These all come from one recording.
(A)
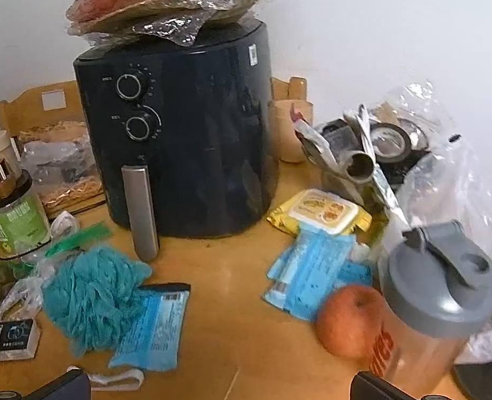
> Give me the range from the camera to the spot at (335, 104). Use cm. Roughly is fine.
80 centimetres
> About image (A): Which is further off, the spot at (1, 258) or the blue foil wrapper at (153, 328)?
the spot at (1, 258)
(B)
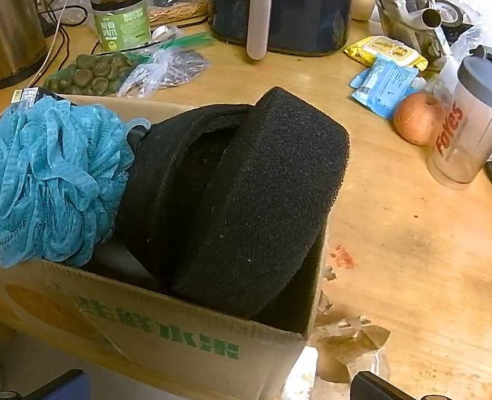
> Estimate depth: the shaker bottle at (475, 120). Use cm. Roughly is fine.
42 centimetres
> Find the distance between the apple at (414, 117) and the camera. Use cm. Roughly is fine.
53 centimetres
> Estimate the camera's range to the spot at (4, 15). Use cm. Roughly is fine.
57 centimetres
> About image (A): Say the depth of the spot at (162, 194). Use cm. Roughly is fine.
53 centimetres
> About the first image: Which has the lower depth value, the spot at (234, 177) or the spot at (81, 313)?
the spot at (81, 313)
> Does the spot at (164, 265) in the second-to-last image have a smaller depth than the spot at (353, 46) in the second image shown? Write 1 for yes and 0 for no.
1
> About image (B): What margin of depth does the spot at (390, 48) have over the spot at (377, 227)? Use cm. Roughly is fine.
21 centimetres
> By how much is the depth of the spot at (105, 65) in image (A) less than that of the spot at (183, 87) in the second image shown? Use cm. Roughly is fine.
17 centimetres
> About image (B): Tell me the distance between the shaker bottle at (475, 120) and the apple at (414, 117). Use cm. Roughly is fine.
12 centimetres
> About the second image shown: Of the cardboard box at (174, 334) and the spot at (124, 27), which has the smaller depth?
the cardboard box at (174, 334)
